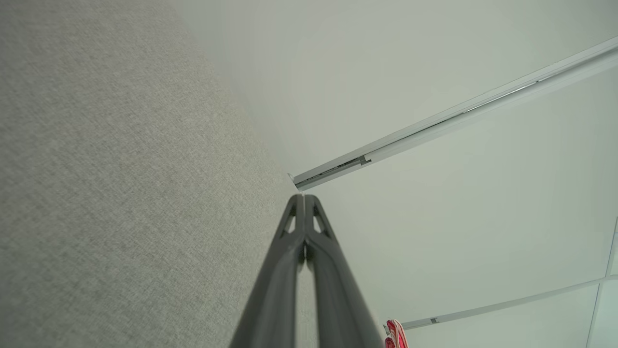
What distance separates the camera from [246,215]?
258mm

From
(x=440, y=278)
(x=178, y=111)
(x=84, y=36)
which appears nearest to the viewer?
(x=84, y=36)

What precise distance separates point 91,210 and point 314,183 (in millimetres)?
670

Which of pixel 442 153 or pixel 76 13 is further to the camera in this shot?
pixel 442 153

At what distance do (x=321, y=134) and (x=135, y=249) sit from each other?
61.9 centimetres

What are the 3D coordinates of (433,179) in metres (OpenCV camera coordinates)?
(0.402, 0.031, 0.760)

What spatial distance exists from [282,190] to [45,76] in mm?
273

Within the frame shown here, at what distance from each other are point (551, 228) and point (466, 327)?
0.633 metres

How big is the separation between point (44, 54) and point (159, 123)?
0.271 feet

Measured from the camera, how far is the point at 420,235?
88.5cm

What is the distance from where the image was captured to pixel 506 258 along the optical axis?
34.30 inches

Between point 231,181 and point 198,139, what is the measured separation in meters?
0.055

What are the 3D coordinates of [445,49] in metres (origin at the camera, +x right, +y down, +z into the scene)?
(0.336, -0.292, 0.569)

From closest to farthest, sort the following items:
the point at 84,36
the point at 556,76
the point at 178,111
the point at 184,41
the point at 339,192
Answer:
the point at 84,36 < the point at 178,111 < the point at 184,41 < the point at 556,76 < the point at 339,192

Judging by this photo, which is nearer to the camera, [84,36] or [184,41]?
[84,36]

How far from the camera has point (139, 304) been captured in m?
0.139

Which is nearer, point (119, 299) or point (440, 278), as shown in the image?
point (119, 299)

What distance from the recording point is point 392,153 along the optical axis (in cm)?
72.6

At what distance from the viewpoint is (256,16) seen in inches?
23.00

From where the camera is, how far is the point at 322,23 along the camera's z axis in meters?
0.577

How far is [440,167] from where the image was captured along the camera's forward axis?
736 millimetres

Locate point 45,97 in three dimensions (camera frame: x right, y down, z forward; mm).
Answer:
(-159, -44, 136)

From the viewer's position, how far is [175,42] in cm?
28.1
